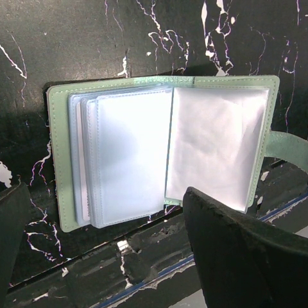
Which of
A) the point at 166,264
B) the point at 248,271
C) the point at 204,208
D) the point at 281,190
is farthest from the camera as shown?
the point at 281,190

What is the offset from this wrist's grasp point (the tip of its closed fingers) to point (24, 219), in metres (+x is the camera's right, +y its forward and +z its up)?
(-0.039, -0.013, -0.015)

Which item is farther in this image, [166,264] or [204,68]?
[166,264]

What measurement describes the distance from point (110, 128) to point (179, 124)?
0.181ft

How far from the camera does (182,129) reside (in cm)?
20.4

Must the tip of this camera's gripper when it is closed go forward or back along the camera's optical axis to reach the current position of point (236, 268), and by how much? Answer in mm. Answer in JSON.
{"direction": "back", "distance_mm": 55}

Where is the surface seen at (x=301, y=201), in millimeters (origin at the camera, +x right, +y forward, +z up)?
(176, 366, -58)

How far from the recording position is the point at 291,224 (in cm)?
37.4

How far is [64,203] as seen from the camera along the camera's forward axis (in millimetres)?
182

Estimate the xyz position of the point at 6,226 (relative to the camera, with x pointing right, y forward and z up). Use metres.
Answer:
(-0.062, 0.107, -0.030)

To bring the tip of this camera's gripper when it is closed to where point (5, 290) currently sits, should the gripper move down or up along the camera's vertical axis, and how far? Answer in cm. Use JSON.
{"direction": "down", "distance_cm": 3.9}

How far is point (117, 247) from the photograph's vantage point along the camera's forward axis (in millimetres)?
239

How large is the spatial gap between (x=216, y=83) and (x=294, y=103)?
5.14 inches

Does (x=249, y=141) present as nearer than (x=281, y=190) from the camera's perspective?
Yes

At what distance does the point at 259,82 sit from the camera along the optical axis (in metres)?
0.19

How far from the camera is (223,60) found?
8.67 inches

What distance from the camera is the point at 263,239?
82mm

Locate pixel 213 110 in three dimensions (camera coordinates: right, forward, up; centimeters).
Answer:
(3.9, 19.7, 3.0)

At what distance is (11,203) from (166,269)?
20.9 centimetres

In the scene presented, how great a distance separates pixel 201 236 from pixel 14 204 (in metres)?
0.08

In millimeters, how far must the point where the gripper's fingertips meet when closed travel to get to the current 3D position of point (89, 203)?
47

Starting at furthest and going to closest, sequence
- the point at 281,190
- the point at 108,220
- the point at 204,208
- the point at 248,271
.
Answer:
1. the point at 281,190
2. the point at 108,220
3. the point at 204,208
4. the point at 248,271

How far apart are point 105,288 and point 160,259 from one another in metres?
0.06

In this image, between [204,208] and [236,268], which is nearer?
[236,268]

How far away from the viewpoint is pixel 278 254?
0.234 ft

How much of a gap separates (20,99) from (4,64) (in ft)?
0.07

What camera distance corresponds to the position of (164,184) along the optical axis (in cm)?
21.3
